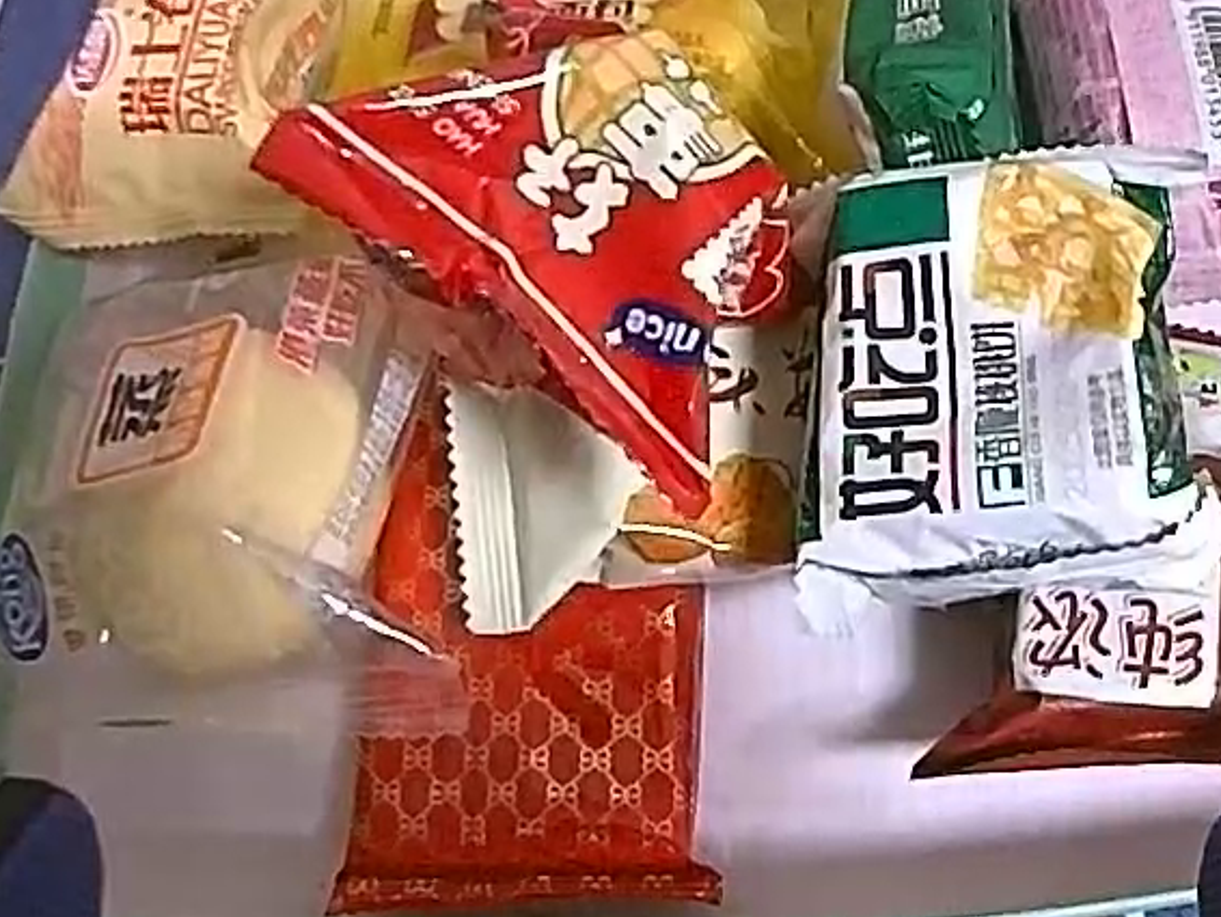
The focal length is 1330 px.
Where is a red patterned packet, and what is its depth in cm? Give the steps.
Location: (585, 193)
Opposite edges: (497, 309), (694, 69)
Span in pixels = √((694 - 497)² + (309 - 69)²) = 310 px
Physical span ≈ 4.1 cm
Distance from the camera = focal length × physical span / span in pixels = 1330 × 4.1 / 310 = 17.6 cm
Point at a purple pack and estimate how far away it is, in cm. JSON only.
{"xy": [1148, 55], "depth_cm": 22.1}
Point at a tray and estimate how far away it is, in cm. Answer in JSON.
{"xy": [225, 825], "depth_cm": 21.0}
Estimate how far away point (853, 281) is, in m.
0.195
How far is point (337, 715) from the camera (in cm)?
21.7
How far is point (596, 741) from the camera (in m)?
0.200
